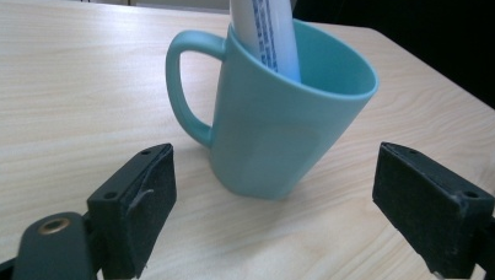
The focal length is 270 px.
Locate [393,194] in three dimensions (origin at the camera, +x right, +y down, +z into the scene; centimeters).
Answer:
(4.7, 1.7, 8.4)

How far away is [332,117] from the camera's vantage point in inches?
5.04

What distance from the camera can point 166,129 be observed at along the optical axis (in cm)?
21.2

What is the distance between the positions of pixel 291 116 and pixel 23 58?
23.6 centimetres

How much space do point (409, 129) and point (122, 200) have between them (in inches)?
14.14

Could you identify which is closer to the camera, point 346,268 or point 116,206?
point 116,206

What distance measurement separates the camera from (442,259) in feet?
0.217

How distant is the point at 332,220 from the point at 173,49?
6.26 inches

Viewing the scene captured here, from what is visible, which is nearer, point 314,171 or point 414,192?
point 414,192

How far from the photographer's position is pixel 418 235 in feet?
0.244

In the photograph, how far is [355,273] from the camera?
0.173 meters

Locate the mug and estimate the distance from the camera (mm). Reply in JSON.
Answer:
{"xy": [278, 123], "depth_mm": 132}

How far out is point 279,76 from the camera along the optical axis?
0.116 metres

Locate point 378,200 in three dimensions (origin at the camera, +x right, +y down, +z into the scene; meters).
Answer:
(0.046, 0.021, 0.093)

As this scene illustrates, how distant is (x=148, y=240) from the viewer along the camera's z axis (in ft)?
0.244

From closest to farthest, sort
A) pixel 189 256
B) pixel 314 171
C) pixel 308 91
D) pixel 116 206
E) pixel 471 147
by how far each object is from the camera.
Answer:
1. pixel 116 206
2. pixel 308 91
3. pixel 189 256
4. pixel 314 171
5. pixel 471 147

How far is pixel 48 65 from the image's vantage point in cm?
22.5

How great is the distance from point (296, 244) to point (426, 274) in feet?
0.334
